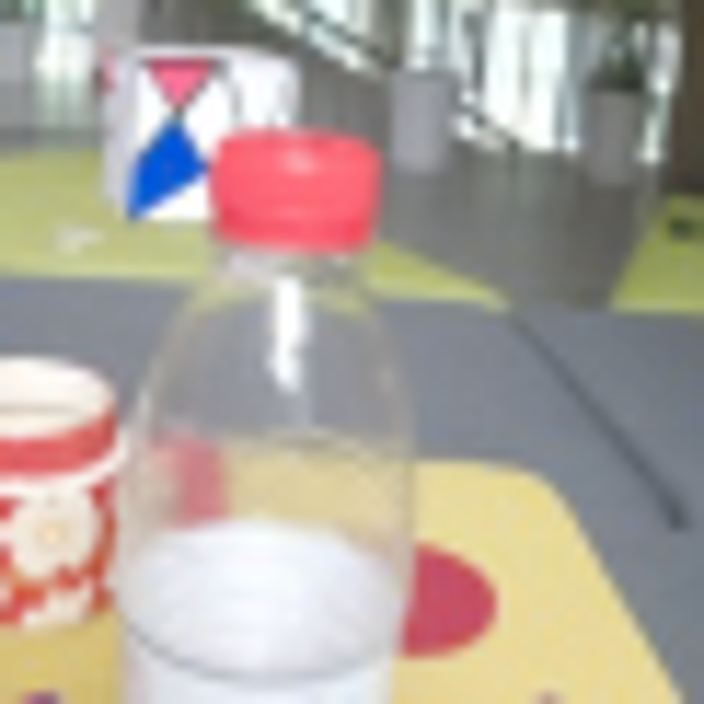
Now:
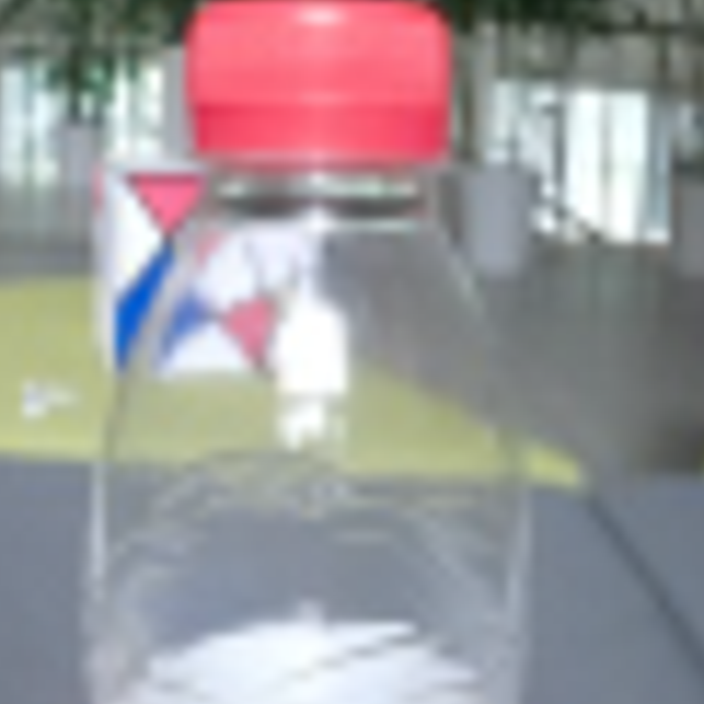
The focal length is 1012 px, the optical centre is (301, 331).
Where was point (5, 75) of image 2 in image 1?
out of view
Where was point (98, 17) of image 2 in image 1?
out of view
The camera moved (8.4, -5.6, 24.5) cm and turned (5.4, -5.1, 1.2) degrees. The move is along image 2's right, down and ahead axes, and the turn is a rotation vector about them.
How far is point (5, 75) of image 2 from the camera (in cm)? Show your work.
In image 1: out of view, so can't triangulate
Depth ≈ 622.1 cm
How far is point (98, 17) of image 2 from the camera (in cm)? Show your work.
In image 1: out of view, so can't triangulate
Depth ≈ 599.5 cm
